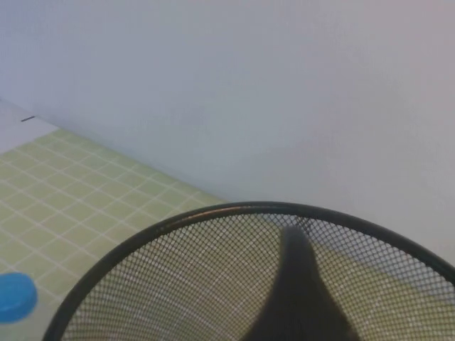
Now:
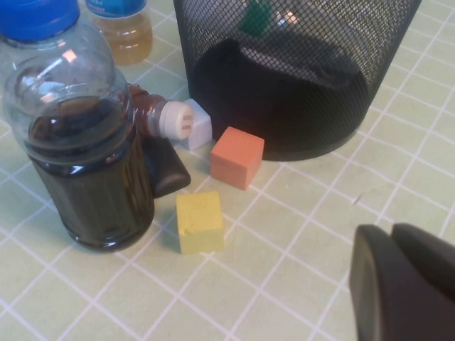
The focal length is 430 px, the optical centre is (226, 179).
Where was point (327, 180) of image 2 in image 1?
out of view
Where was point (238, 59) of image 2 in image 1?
out of view
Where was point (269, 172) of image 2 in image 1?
out of view
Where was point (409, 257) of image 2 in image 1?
on the gripper
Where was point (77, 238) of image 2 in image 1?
out of view
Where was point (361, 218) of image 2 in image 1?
out of view
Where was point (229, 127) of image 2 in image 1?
out of view
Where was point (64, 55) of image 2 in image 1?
out of view
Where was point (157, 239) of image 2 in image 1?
out of view
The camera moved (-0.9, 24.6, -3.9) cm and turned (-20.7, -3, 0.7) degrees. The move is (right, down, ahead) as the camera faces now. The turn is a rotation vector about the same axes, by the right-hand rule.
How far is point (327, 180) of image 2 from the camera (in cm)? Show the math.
Same point in image 1: out of view, so can't triangulate
Depth ≈ 39.0 cm
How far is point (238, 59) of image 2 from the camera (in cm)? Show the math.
Same point in image 1: out of view, so can't triangulate
Depth ≈ 33.5 cm
